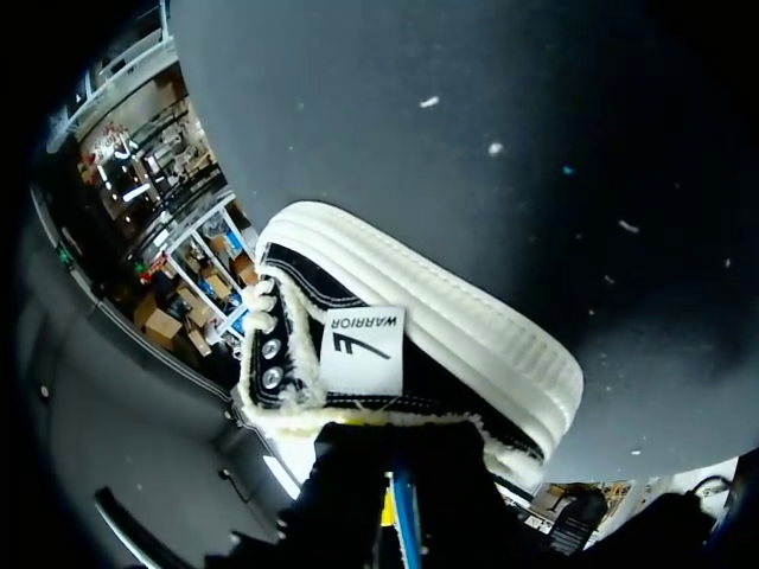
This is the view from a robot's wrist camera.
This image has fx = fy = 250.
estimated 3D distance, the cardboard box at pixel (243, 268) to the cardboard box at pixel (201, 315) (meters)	0.756
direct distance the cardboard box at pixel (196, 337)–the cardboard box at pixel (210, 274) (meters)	0.821
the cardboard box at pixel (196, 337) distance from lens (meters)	2.197
